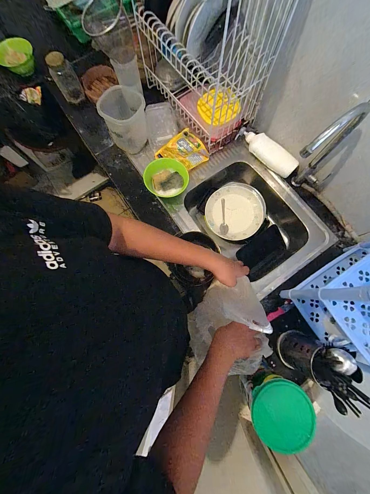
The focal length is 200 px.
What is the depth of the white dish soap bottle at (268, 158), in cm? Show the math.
Endpoints: (244, 131), (293, 172)
Real size ≈ 23.1 cm
Apparent size = √((293 − 244)² + (172 − 131)²) = 64 px
Depth = focal length × real size ÷ apparent size = 200 × 23.1 ÷ 64 = 72.2 cm
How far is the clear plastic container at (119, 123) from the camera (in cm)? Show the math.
Endpoints: (111, 87), (143, 148)
Real size ≈ 24.3 cm
Apparent size = √((143 − 111)² + (148 − 87)²) = 69 px
Depth = focal length × real size ÷ apparent size = 200 × 24.3 ÷ 69 = 70.4 cm
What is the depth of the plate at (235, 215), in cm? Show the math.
Endpoints: (204, 212), (266, 212)
Real size ≈ 24.6 cm
Apparent size = 266 − 204 = 62 px
Depth = focal length × real size ÷ apparent size = 200 × 24.6 ÷ 62 = 79.4 cm
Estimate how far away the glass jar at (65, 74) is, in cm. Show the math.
Endpoints: (50, 51), (79, 103)
Real size ≈ 22.6 cm
Apparent size = √((79 − 50)² + (103 − 51)²) = 60 px
Depth = focal length × real size ÷ apparent size = 200 × 22.6 ÷ 60 = 75.3 cm
